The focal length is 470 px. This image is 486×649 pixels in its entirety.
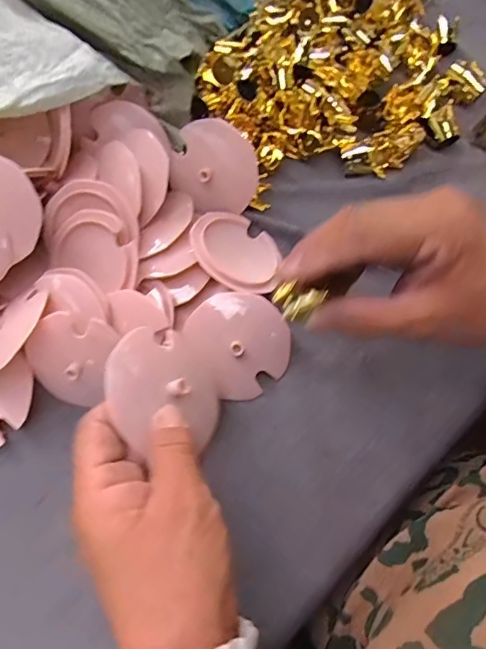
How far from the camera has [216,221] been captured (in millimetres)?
375

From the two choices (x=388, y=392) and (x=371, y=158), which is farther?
(x=371, y=158)

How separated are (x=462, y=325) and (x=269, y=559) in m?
0.193

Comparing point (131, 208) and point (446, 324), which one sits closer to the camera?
point (446, 324)

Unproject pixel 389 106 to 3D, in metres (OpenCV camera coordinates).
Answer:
(0.127, -0.189, 0.409)

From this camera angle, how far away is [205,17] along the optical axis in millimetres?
415

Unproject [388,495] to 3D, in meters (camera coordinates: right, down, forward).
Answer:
(0.101, 0.119, 0.327)

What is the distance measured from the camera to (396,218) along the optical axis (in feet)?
0.736

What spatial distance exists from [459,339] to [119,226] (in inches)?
9.36

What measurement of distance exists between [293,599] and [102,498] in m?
0.164

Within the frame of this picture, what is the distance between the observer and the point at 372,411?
339mm

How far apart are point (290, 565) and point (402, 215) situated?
230 mm

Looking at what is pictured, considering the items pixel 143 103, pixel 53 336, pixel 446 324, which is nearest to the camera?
pixel 446 324

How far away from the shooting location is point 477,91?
426 mm

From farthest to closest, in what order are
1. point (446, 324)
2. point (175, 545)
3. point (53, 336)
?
point (53, 336)
point (446, 324)
point (175, 545)

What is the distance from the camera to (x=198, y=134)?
1.208 feet

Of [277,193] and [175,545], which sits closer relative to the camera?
[175,545]

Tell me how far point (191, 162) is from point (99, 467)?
25.6cm

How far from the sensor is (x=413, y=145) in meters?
0.404

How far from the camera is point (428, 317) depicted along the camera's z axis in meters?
0.237

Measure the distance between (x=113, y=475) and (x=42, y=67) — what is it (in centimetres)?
30.5

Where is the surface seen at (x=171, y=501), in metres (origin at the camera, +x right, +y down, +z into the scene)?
(-0.031, 0.078, 0.207)

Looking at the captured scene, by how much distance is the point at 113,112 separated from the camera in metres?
0.376
